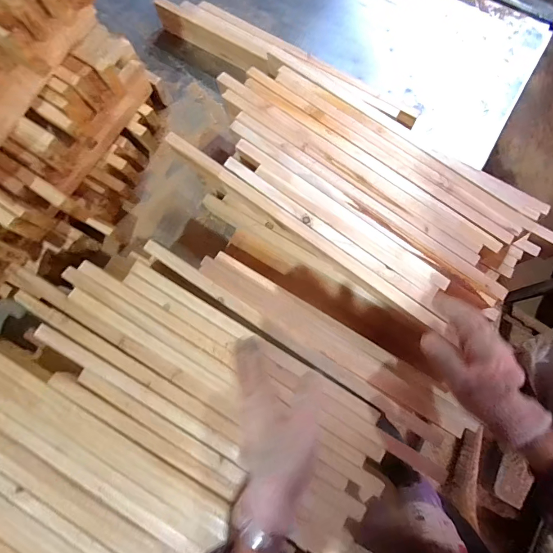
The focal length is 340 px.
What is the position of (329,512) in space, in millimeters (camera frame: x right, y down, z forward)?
(69, 296, 427)

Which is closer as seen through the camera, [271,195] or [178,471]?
[178,471]

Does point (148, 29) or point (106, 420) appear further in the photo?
point (148, 29)

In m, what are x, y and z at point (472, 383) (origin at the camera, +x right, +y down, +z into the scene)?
(0.206, 0.112, 0.340)

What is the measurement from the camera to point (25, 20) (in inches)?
17.21

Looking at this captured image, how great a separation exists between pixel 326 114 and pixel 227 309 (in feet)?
1.143

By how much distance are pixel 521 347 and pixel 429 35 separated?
84.9cm

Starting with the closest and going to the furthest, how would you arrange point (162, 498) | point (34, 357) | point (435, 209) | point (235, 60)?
point (162, 498) → point (435, 209) → point (34, 357) → point (235, 60)

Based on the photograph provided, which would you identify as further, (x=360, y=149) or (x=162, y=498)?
(x=360, y=149)

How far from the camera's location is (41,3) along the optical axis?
1.483 ft

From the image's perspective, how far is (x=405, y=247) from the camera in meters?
0.489

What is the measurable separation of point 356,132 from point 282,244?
217 millimetres

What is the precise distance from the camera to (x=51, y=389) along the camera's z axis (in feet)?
1.623

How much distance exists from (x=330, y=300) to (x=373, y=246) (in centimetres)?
13.7

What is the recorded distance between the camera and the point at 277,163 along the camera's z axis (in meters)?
0.536

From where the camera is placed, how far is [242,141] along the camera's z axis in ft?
1.782

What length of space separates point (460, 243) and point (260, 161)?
12.96 inches

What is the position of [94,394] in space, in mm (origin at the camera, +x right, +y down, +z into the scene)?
(-241, 158, 486)

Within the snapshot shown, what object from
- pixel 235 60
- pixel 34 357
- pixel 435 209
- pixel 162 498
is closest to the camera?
pixel 162 498

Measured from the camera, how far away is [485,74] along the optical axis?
0.663 metres

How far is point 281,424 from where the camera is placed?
1.063ft

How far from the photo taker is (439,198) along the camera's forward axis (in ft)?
1.641

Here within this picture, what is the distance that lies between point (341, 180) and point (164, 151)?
0.359 m
